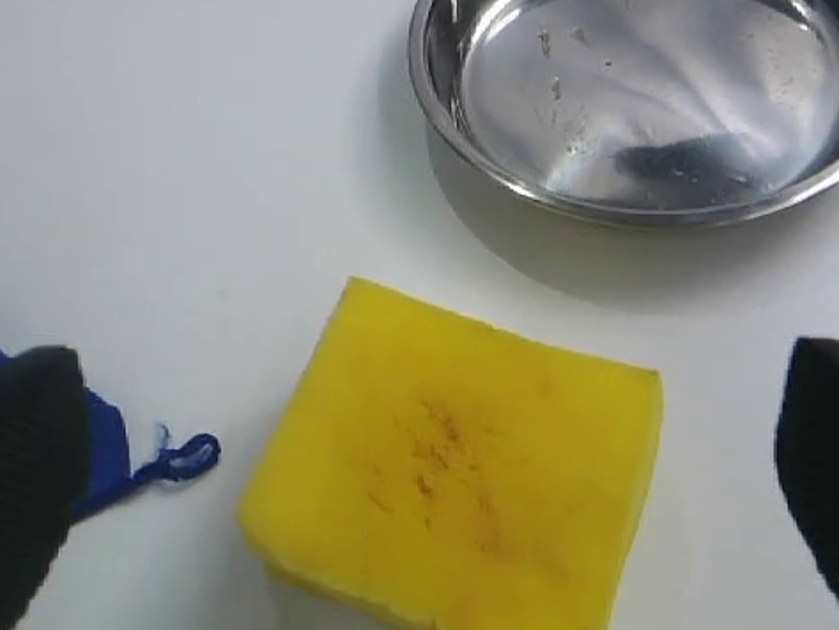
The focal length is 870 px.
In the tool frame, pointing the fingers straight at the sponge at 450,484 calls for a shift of 6 millimetres right and 113 millimetres down.
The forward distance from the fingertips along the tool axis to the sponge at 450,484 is 134 millimetres.
